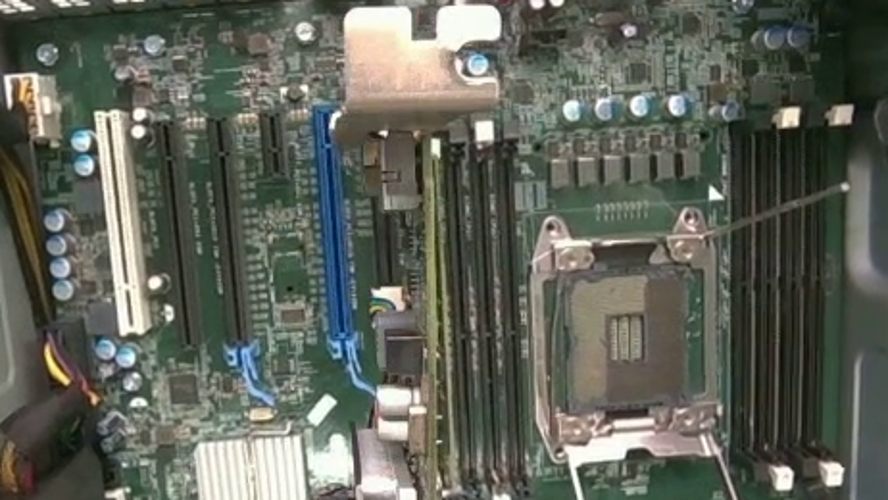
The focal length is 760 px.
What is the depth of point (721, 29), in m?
0.293
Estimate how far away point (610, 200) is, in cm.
30.2
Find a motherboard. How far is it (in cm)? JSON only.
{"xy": [237, 252], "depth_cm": 29.1}
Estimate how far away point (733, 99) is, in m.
0.297
